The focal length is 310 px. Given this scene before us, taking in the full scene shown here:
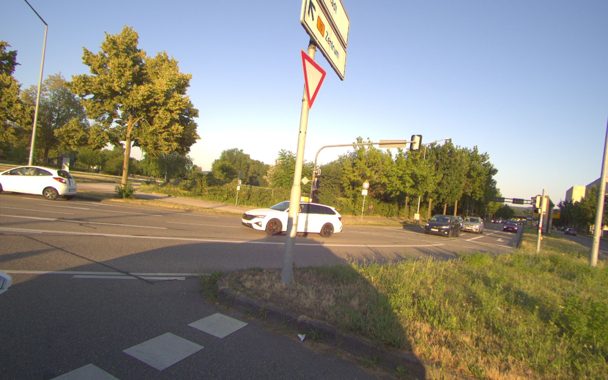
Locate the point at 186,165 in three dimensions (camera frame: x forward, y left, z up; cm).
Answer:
(5056, 1922, 514)

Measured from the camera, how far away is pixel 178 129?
758 inches

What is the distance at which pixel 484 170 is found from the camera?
53.1 m

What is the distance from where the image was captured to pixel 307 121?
4.83 m

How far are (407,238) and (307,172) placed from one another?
15.7m

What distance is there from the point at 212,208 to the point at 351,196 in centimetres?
1707

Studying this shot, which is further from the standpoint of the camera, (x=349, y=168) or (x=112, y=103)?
(x=349, y=168)

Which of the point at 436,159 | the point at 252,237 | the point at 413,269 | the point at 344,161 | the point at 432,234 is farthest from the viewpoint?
the point at 436,159

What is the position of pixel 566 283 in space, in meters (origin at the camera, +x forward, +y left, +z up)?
(7.72, -6.45, -2.03)

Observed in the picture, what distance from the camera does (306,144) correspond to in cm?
479

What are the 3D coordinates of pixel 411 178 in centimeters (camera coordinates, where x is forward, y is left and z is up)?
(3414, -1162, 209)

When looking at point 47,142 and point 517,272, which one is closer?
point 517,272

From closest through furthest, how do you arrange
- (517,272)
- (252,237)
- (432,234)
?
(517,272) < (252,237) < (432,234)

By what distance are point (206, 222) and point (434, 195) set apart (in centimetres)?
3399

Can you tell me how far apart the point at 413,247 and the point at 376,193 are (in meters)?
28.0

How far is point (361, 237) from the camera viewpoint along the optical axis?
1599 centimetres

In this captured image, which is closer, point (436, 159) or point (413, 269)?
point (413, 269)

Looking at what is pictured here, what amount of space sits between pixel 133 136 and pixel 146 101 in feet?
19.3

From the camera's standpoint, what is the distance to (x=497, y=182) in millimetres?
54170

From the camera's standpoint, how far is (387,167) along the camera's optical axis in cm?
3401

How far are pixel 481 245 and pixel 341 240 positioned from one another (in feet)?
36.0

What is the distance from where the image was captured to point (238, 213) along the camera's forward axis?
20.3 m

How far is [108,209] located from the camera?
577 inches
